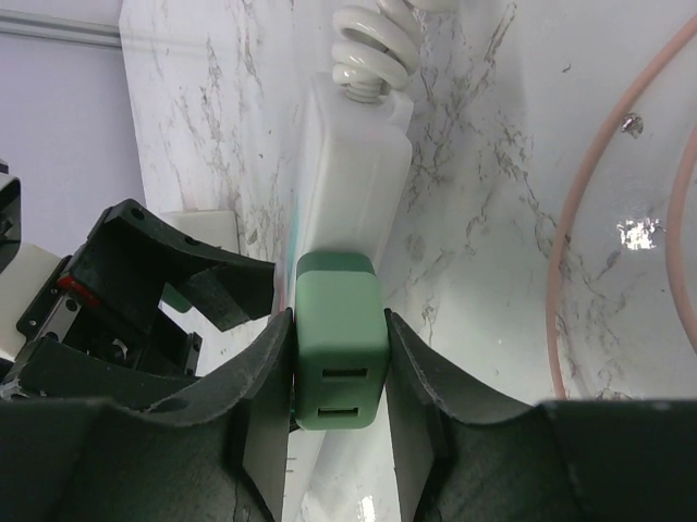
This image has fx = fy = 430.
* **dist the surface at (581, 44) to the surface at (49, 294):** 228 millimetres.
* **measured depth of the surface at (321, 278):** 136 millimetres.
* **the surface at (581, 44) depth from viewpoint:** 124 millimetres.
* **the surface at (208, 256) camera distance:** 243 millimetres.
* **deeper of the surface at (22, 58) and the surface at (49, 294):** The surface at (22, 58).
